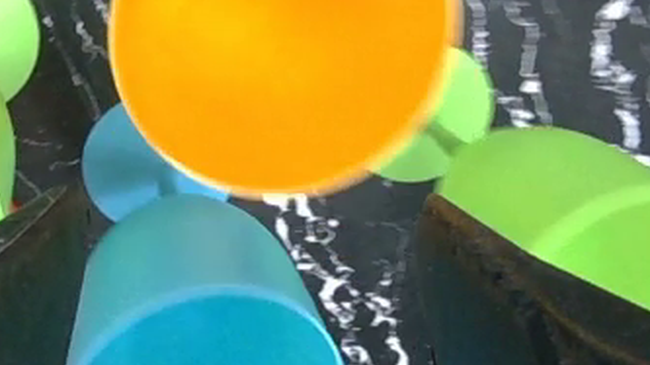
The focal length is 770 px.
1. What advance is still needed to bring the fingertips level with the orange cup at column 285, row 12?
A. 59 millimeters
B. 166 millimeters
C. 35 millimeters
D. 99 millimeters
D. 99 millimeters
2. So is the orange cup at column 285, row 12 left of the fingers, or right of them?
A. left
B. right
B. right
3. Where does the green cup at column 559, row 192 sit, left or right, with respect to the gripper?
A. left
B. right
B. right
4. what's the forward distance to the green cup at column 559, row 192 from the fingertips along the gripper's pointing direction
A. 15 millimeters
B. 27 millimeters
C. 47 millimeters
C. 47 millimeters
